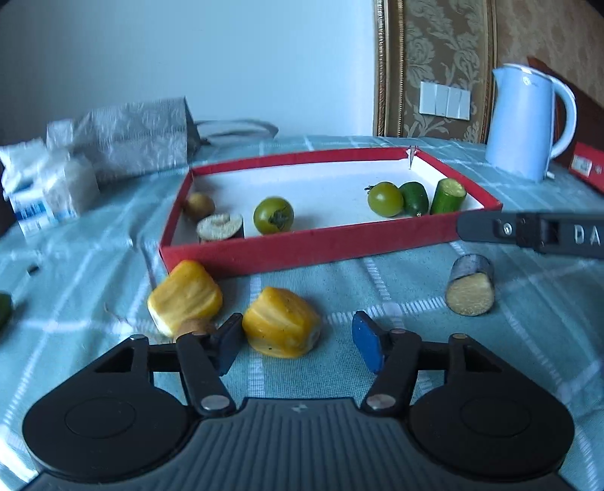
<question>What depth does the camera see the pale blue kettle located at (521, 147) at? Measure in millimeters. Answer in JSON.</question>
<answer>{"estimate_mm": 397}</answer>
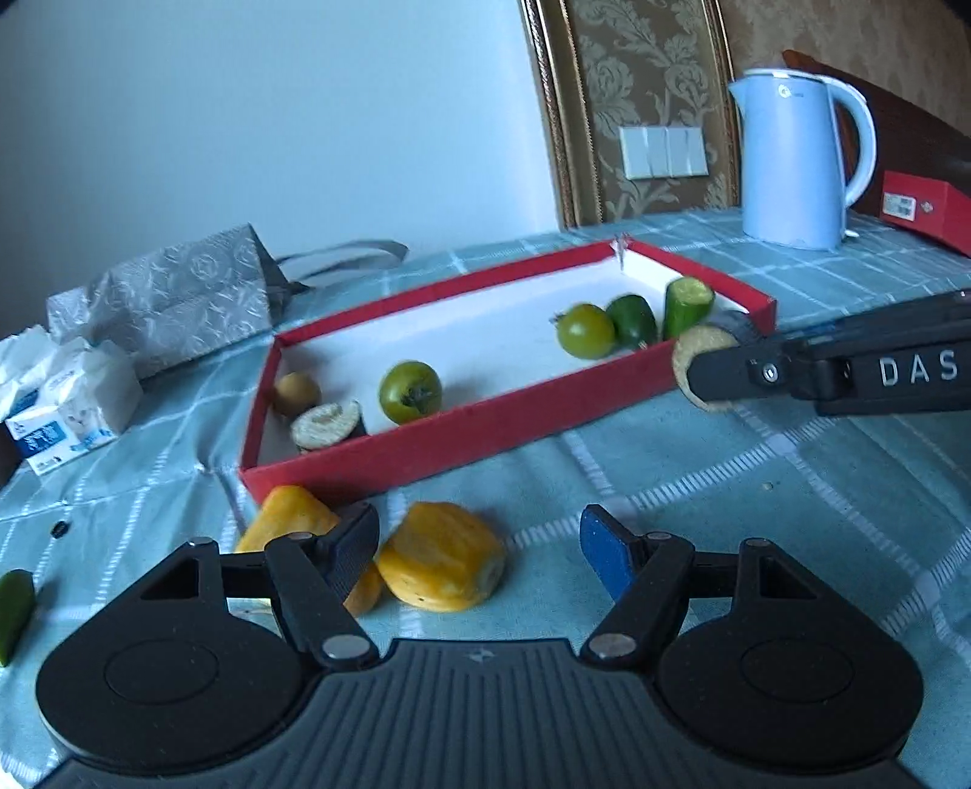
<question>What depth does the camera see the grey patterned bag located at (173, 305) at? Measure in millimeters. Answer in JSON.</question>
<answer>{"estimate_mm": 396}</answer>
